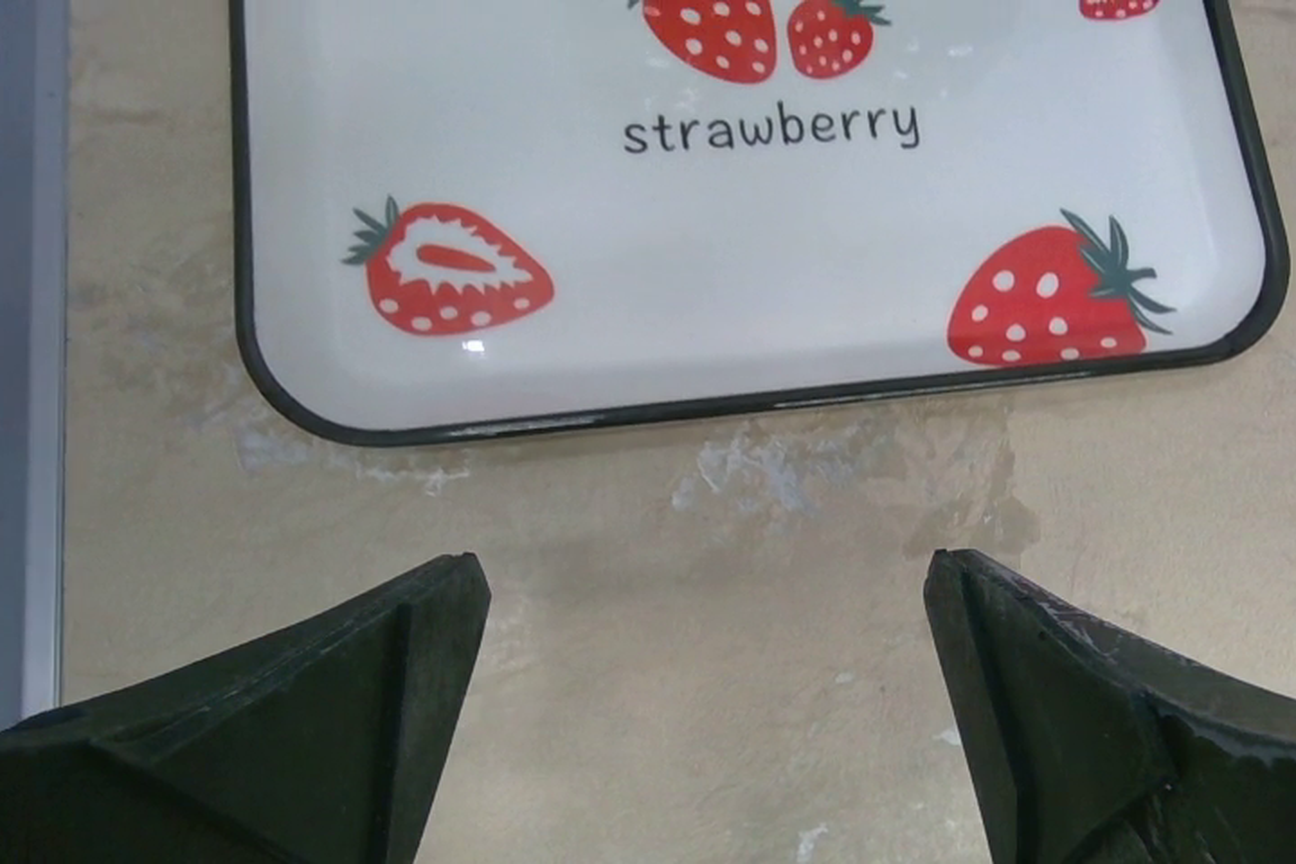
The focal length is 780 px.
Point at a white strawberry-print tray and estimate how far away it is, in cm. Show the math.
Position in the image: (612, 211)
Edges: (238, 222), (1278, 222)
Size in pixels = 1278 - 238 = 1040 px
True size ≈ 35.2 cm
Depth = focal length · true size / size in pixels = 780 · 35.2 / 1040 = 26.4 cm
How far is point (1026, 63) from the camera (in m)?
0.29
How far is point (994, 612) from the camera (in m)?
0.12
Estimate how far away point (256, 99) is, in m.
0.25
